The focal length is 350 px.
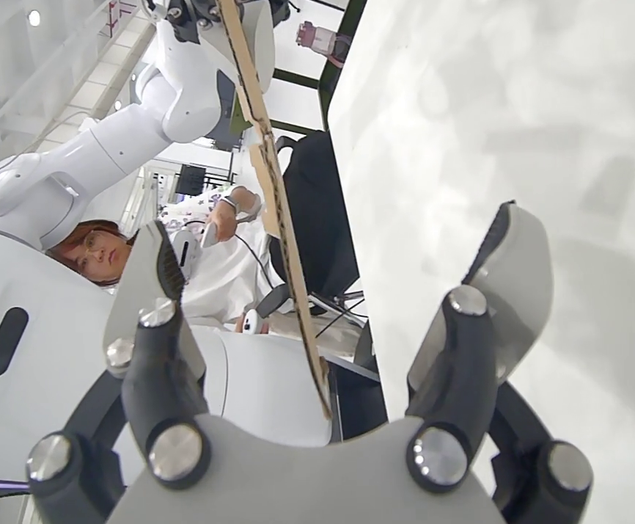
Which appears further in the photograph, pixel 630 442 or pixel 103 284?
pixel 103 284

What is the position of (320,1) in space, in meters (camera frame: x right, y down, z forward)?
(0.004, -1.222, 1.463)

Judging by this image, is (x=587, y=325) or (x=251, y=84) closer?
(x=251, y=84)

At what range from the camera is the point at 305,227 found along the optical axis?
0.836 m

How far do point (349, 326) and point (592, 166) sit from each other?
86.4 cm

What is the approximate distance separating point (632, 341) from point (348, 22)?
1.185m

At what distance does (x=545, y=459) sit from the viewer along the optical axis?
7.3 centimetres

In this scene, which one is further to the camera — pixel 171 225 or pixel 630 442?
pixel 171 225

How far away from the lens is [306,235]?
0.848 meters

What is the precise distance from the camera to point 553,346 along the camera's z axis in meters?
0.220

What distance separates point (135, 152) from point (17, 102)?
6.183 meters

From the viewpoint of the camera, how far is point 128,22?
5.867m

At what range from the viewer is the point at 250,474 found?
0.061 meters

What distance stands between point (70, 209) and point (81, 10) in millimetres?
7295

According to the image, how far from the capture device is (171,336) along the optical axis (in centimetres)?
8.4

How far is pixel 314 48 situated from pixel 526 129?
2.988 feet

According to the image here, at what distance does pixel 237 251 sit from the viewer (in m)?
1.046

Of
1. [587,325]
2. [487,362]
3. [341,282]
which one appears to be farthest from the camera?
[341,282]

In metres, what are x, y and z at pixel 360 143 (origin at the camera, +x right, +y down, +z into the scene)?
(0.066, -0.190, 0.536)

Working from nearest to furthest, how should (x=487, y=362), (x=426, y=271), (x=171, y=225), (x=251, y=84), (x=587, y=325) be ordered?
(x=487, y=362), (x=251, y=84), (x=587, y=325), (x=426, y=271), (x=171, y=225)

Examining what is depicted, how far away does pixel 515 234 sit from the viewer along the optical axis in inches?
3.33

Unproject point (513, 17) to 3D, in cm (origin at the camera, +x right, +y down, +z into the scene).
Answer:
(15.9, -19.7, 24.6)

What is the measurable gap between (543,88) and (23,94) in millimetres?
6722
